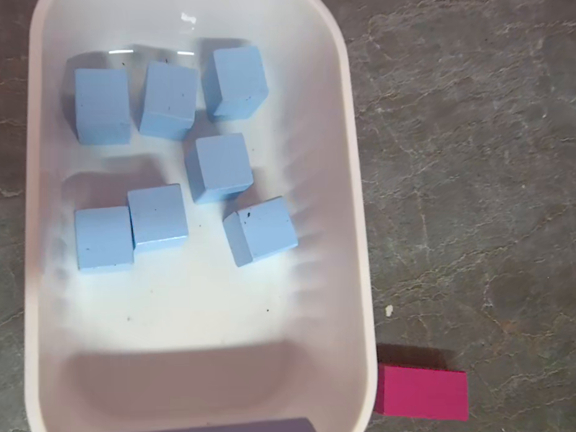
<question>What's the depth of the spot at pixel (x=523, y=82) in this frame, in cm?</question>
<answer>39.6</answer>
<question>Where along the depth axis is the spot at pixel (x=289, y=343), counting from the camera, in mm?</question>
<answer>265</answer>
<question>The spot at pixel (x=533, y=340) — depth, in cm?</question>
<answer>35.1</answer>
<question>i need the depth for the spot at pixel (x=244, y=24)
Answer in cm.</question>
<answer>25.3</answer>
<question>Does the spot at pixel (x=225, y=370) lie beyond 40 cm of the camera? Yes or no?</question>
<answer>No</answer>
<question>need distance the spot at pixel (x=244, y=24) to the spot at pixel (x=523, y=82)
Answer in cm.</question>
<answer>25.1</answer>
